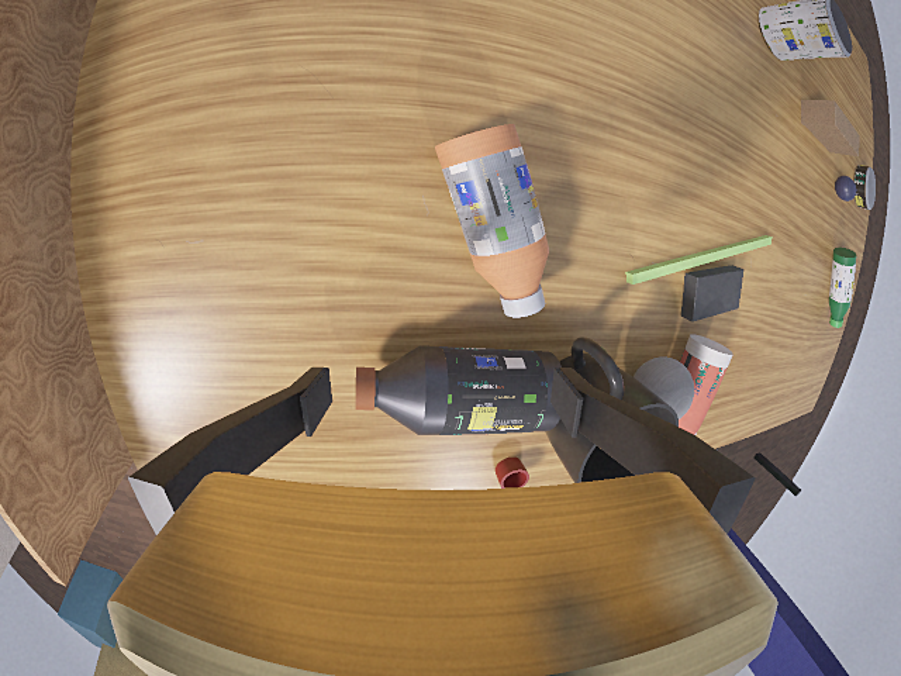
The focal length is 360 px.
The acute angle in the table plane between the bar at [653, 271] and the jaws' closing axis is 13°.
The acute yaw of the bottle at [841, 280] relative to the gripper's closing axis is 69°.
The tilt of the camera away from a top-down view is 26°.
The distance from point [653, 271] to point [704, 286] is 7 centimeters.
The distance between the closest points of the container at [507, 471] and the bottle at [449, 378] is 6 centimeters.
